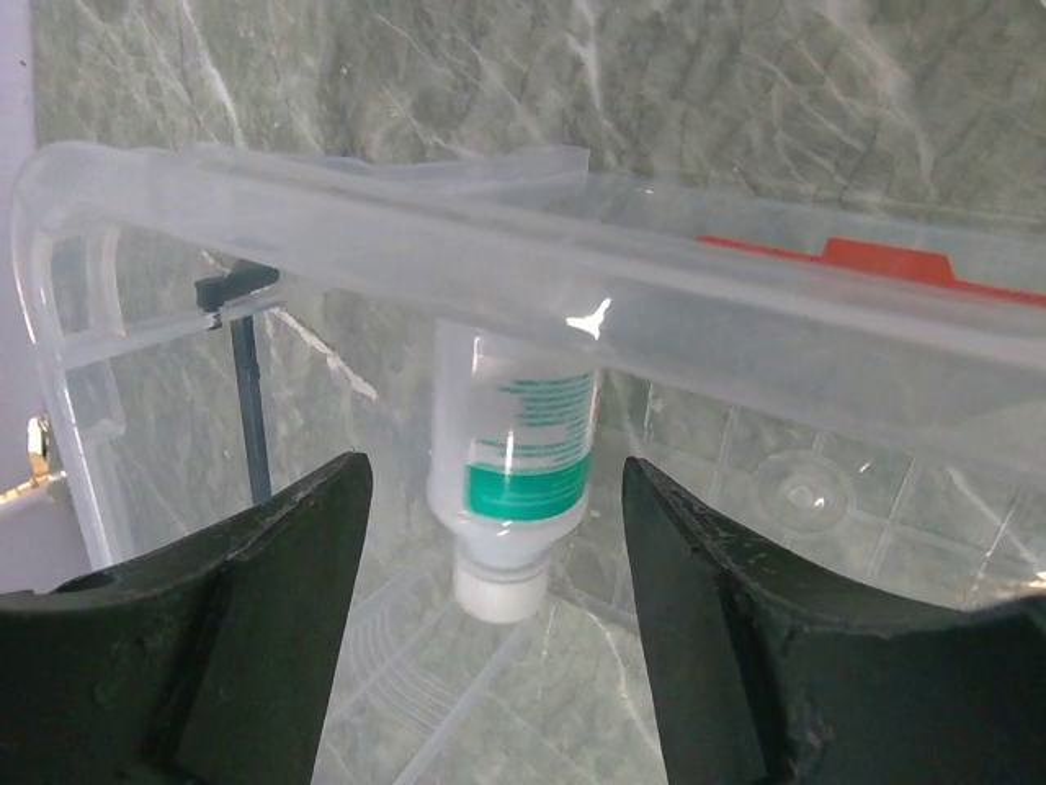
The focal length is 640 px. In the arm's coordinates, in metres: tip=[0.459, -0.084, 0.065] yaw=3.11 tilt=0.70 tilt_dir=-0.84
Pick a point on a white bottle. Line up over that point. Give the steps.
White bottle: at (514, 404)
Going straight down, the gripper lands at: (555, 453)
Error right in the picture ≈ -0.008 m
Error up in the picture ≈ 0.014 m
Picture right, in the arm's axes = (cos(yaw), sin(yaw)) = (cos(3.11), sin(3.11)) = (-1.000, 0.032)
Picture up, in the arm's axes = (-sin(yaw), cos(yaw)) = (-0.032, -1.000)
Move = error right × picture right + error up × picture up = -0.008 × (-1.000, 0.032) + 0.014 × (-0.032, -1.000) = (0.008, -0.014) m
Goal = tip + move = (0.459, -0.084) + (0.008, -0.014) = (0.467, -0.098) m
Length of the move = √(0.008² + (-0.014)²) = 0.016 m
Lined up already (within 0.02 m)? 0.016 < 0.02, so yes
